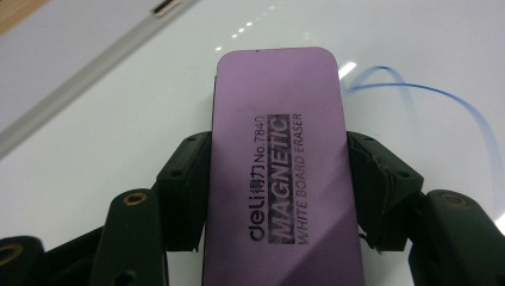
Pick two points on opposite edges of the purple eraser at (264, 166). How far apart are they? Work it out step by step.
Real size ≈ 4.3 cm
Edge pixels: (211, 166), (349, 166)
Apparent size = 349 - 211 = 138 px
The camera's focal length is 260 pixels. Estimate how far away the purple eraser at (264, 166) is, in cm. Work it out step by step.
Depth = focal length × real size / apparent size = 260 × 4.3 / 138 = 8.1 cm
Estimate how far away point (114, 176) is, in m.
0.136
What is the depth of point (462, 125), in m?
0.113
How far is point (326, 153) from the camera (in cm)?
8.1
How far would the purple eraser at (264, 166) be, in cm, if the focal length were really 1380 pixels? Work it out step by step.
Depth = focal length × real size / apparent size = 1380 × 4.3 / 138 = 43.0 cm
